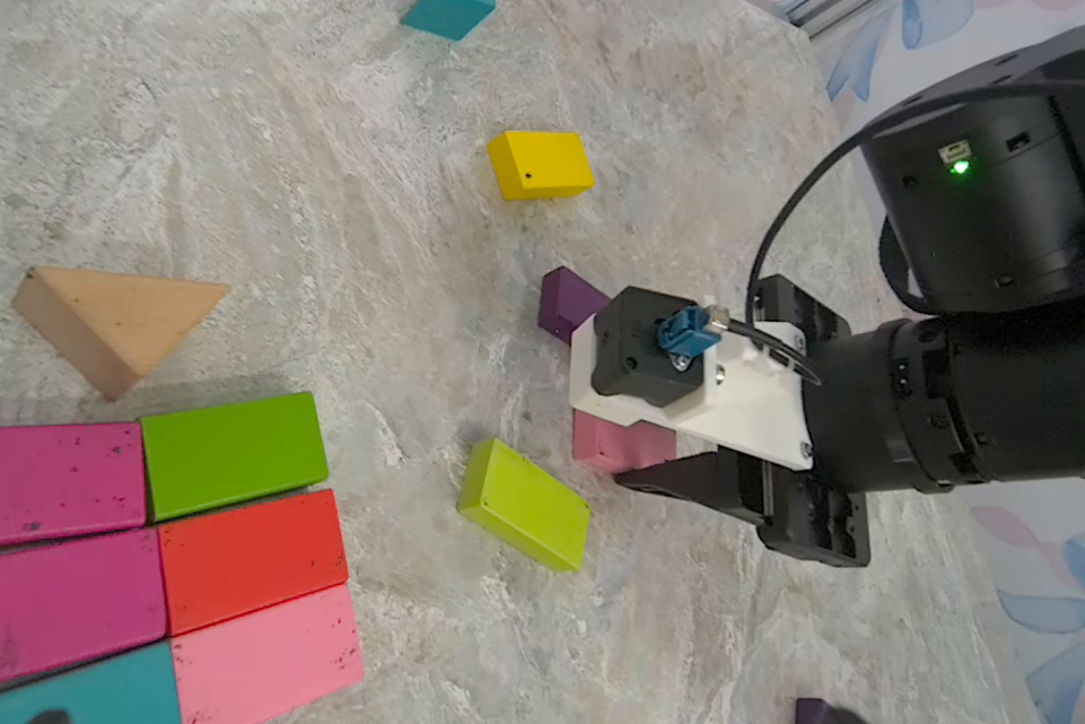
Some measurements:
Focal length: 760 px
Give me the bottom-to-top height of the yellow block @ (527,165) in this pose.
0.6 inches
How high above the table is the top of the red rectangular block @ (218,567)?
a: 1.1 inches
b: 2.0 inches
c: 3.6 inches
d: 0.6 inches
d
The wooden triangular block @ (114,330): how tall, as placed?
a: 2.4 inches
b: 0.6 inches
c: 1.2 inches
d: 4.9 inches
c
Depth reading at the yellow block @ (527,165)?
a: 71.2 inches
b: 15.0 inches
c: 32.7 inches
b
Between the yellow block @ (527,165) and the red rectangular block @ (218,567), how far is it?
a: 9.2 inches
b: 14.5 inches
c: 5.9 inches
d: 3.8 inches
a
